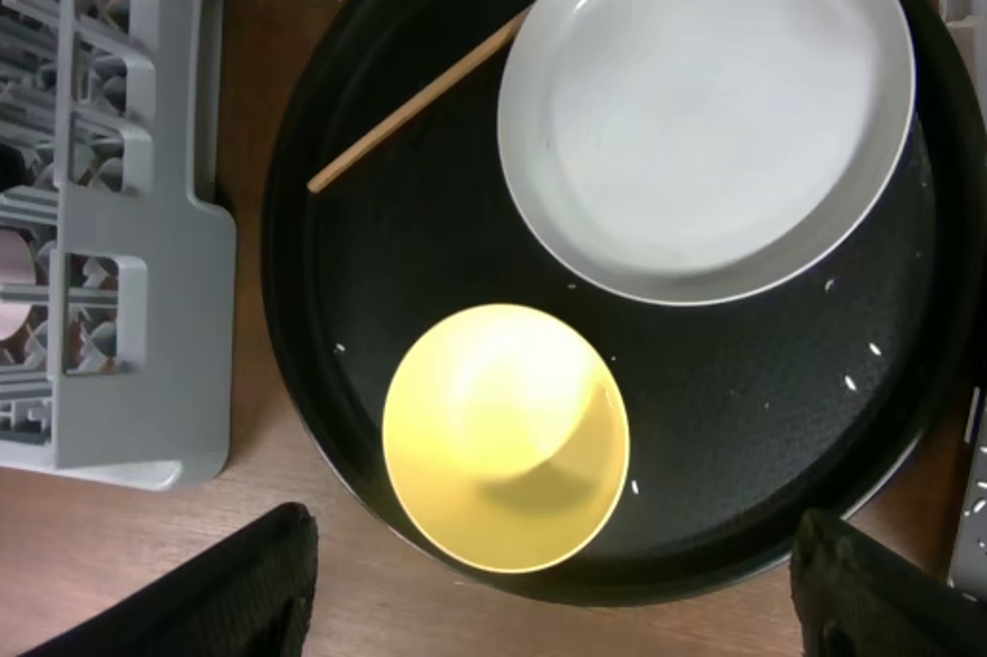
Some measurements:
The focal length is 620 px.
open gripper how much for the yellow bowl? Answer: Approximately 0.119 m.
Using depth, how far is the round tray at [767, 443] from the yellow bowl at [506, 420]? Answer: Approximately 0.126 m.
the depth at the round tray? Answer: Approximately 0.287 m.
